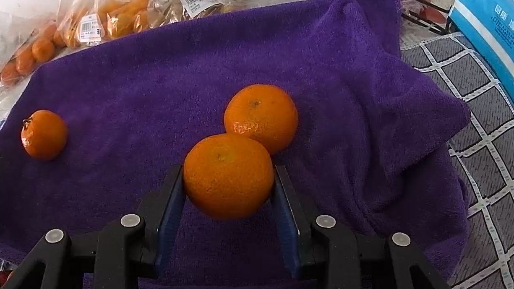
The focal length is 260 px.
**Question:** quick check: the purple towel at 135,100 or the large orange at 228,173 closer to cam?
**Answer:** The large orange.

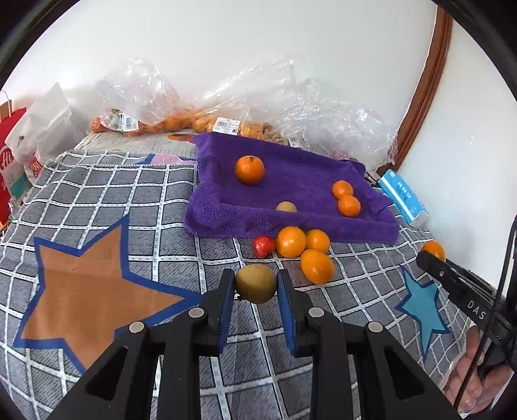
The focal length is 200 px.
**Question:** quick check: the red fruit at 262,244 or the brownish-green fruit at 255,280 closer to cam?
**Answer:** The brownish-green fruit.

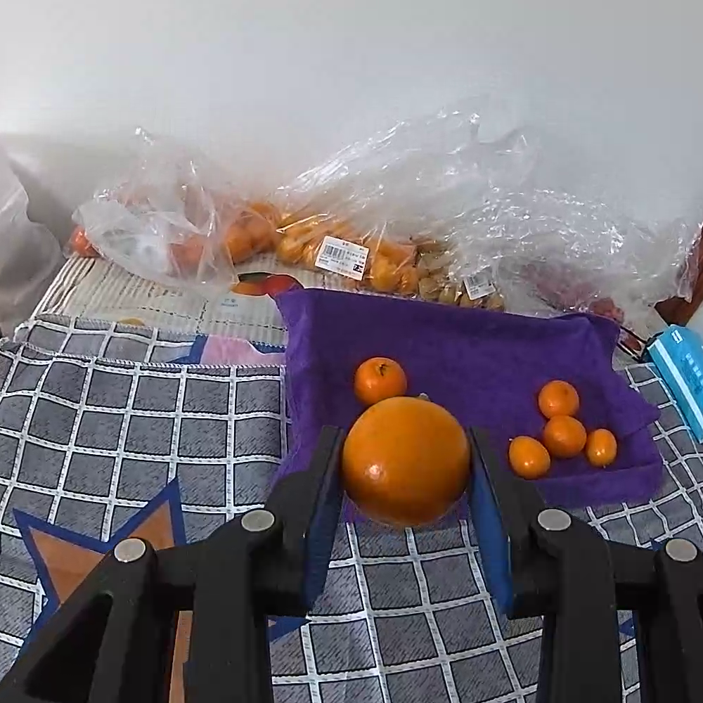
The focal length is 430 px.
**Question:** quick check: the orange at 405,457 or the purple towel at 483,365 closer to cam?
**Answer:** The orange.

